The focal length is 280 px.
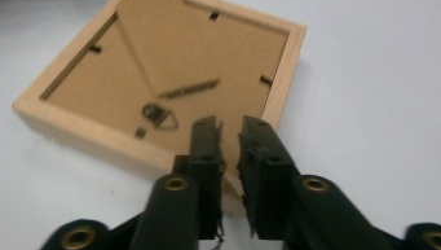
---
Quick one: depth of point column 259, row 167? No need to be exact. About 8 cm
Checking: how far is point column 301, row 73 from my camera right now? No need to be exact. About 20 cm
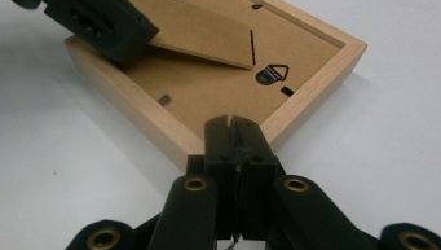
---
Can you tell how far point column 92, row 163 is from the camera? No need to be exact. About 14 cm
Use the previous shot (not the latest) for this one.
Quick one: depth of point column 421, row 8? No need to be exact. About 26 cm
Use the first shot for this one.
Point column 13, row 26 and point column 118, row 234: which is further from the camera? Point column 13, row 26
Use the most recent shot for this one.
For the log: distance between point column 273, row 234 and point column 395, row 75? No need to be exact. About 17 cm
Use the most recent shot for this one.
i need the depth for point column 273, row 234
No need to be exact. About 7 cm
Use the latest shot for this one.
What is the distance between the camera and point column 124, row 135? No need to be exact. About 15 cm
